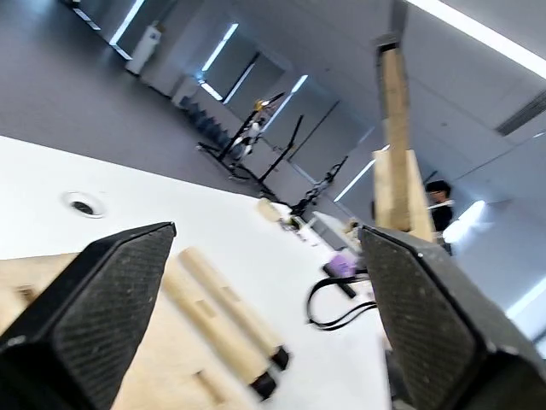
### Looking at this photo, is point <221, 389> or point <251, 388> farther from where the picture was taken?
point <251, 388>

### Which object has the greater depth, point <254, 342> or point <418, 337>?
point <254, 342>

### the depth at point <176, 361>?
0.258 m

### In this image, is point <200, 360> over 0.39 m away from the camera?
no

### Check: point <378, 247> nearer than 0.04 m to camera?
no

